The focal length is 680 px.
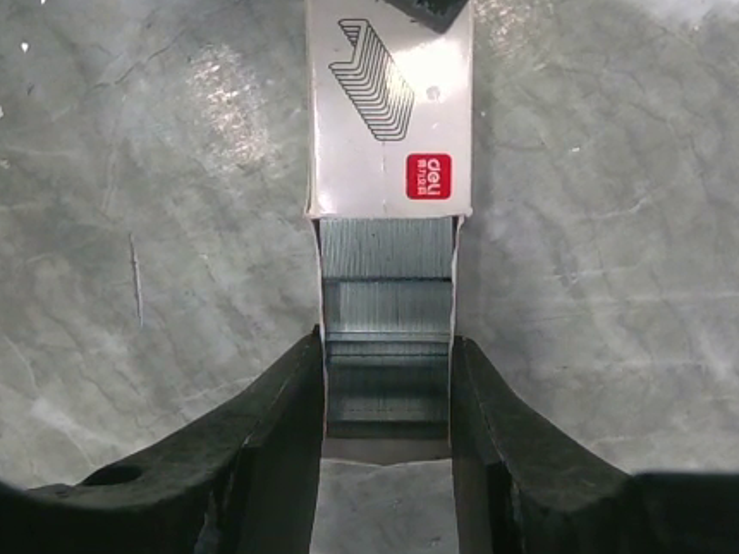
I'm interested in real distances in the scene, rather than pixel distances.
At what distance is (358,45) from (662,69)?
6.2cm

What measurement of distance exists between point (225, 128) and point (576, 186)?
0.07 metres

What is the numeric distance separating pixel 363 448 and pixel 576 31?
0.318 feet

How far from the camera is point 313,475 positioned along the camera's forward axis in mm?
121

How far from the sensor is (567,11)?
0.13m

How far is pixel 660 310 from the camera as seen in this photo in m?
0.14

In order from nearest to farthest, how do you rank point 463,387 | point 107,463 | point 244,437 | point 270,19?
point 244,437, point 463,387, point 270,19, point 107,463

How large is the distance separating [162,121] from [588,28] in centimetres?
9.1

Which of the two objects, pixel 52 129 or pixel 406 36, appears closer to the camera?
pixel 406 36

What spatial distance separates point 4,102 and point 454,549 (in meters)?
0.14

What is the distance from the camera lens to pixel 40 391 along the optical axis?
0.16m

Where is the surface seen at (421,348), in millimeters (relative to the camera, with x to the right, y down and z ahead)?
(11, 15, 140)

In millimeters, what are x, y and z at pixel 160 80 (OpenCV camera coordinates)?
(-44, -41, 145)

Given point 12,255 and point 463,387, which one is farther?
point 12,255

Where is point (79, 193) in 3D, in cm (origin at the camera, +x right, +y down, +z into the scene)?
(-6.3, -1.8, 15.2)

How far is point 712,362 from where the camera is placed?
14.5 centimetres

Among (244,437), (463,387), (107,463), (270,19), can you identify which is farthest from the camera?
(107,463)

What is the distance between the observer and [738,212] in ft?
0.45

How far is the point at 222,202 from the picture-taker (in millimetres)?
149

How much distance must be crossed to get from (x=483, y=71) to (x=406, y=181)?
0.100ft

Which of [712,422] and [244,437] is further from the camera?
[712,422]

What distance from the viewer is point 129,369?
16.0 centimetres

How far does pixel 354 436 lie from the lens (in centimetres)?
14.5
